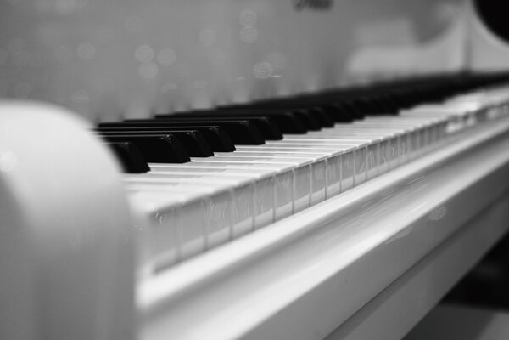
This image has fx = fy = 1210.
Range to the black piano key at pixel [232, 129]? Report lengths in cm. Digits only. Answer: 59.3
